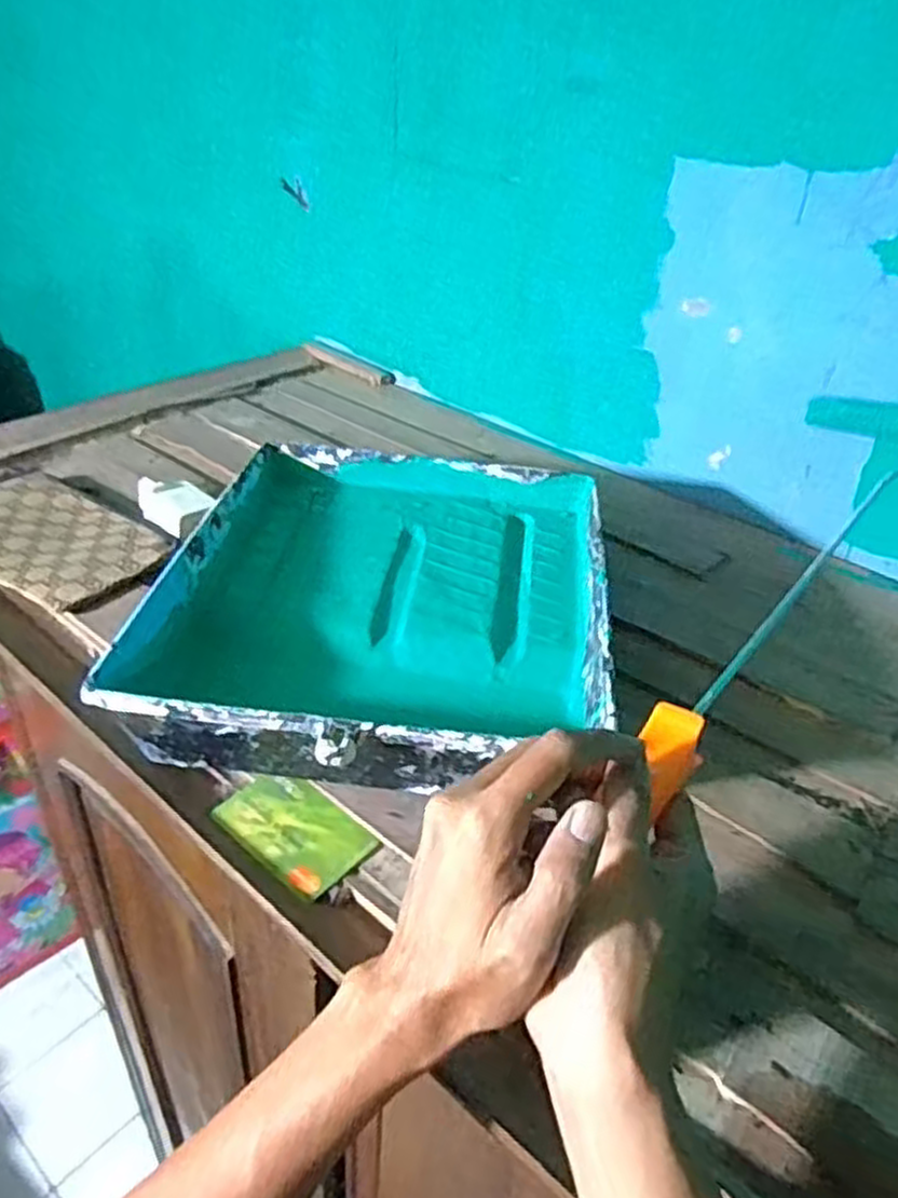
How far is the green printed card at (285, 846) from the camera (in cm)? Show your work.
Edge pixels: (242, 785), (347, 877)
Actual size ≈ 7.8 cm
Size in pixels = √((347 − 242)² + (877 − 785)²) = 140 px
Focal length ≈ 820 px
Depth = focal length × actual size / size in pixels = 820 × 7.8 / 140 = 45.7 cm
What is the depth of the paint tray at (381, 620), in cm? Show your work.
Edge pixels: (88, 670), (616, 721)
Actual size ≈ 37.6 cm
Size in pixels = √((616 − 88)² + (721 − 670)²) = 530 px
Depth = focal length × actual size / size in pixels = 820 × 37.6 / 530 = 58.2 cm
